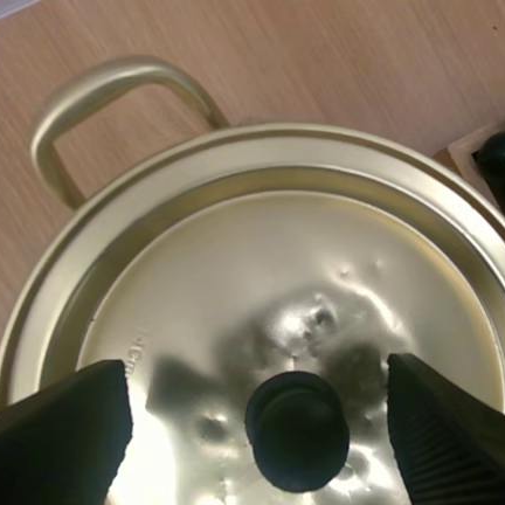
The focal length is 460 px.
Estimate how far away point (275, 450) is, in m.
0.106
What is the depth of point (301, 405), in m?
0.108
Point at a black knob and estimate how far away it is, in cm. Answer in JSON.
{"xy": [297, 429], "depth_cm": 10.7}
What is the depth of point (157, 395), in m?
0.134
